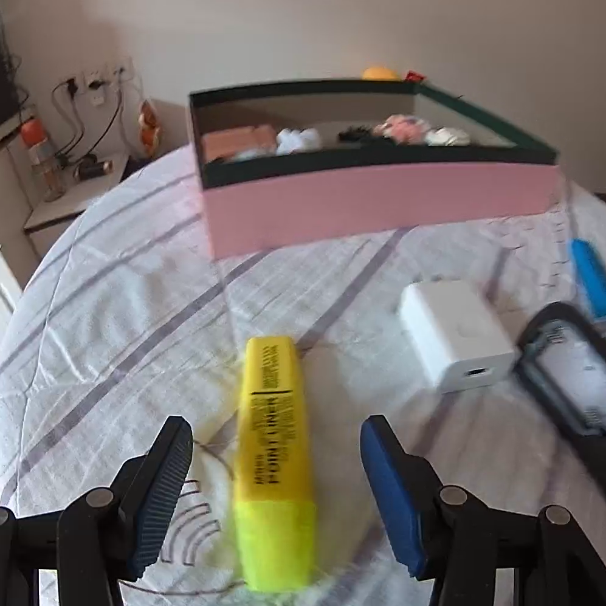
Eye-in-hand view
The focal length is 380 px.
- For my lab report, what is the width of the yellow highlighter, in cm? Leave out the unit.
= 2.4
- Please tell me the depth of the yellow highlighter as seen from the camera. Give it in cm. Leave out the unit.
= 10.6
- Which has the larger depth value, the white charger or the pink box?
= pink box
